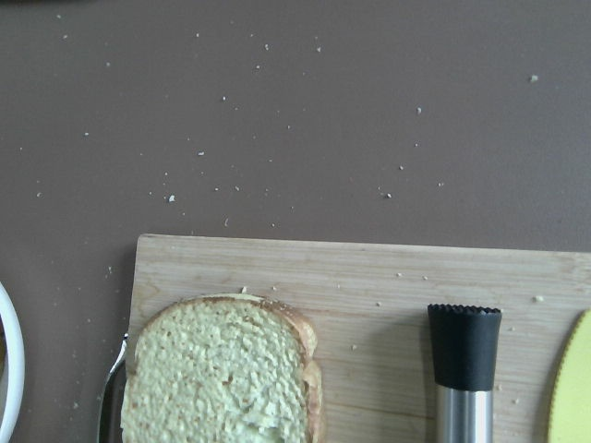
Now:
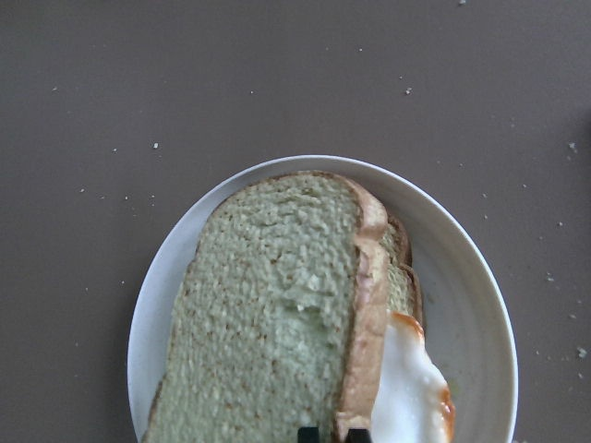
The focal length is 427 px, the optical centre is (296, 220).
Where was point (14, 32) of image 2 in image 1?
out of view
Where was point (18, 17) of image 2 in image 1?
out of view
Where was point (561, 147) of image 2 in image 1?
[103, 269]
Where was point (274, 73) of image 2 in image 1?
out of view
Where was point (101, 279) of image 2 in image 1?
out of view
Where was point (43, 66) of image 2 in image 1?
out of view
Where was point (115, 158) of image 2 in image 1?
out of view
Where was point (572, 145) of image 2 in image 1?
[108, 269]
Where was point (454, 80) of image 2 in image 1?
[64, 199]
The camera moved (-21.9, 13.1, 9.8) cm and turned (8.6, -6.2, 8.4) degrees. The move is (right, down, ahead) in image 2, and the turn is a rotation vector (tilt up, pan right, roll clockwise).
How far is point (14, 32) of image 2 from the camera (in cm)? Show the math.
Same point in image 1: out of view, so can't triangulate
Depth by eye: about 41.5 cm
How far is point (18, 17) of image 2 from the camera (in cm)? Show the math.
Same point in image 1: out of view, so can't triangulate
Depth by eye: about 41.9 cm
